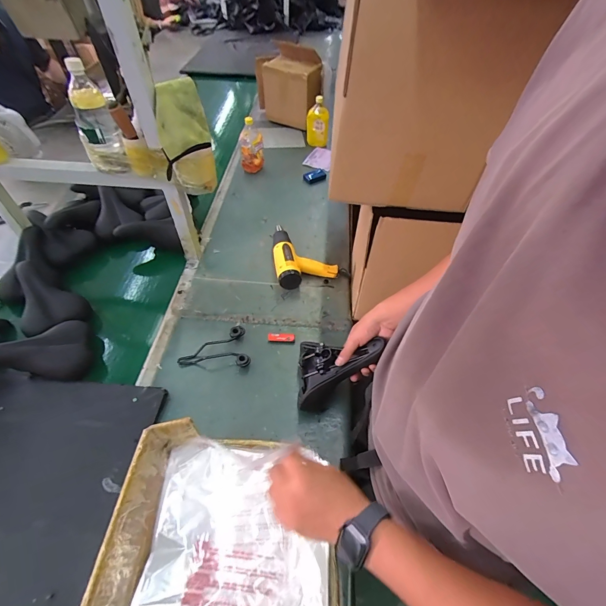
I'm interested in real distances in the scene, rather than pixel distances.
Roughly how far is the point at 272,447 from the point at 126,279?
3.061ft

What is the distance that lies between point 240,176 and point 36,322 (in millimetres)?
939

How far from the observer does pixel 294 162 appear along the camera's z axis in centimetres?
150.6

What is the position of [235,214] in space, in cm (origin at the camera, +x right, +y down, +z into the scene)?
(-26.3, -34.2, 125.4)

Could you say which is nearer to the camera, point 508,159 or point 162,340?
point 508,159

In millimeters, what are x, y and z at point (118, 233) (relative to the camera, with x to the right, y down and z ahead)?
(-609, -228, 1063)

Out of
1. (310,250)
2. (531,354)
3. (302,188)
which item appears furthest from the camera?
(302,188)

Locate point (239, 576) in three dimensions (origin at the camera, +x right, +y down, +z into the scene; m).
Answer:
(-0.105, 0.453, 0.514)

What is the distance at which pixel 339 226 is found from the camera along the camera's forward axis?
3.942 ft

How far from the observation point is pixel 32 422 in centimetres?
71.0

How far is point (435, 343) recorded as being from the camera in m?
0.304

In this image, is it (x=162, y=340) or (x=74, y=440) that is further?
(x=162, y=340)

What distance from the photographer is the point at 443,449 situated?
0.262 meters

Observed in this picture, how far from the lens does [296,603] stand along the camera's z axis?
492 millimetres

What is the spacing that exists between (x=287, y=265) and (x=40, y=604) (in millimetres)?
866

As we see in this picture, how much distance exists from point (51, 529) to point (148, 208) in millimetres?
977

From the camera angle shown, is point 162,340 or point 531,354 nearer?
point 531,354

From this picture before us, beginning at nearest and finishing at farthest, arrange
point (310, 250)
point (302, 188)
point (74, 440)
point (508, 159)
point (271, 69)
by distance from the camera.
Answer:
point (508, 159), point (74, 440), point (310, 250), point (302, 188), point (271, 69)

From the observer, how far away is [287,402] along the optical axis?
2.547 ft

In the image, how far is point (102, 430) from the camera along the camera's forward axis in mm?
712

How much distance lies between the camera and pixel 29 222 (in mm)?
1074

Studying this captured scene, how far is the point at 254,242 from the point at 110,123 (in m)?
0.510

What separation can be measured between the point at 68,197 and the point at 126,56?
86.0cm
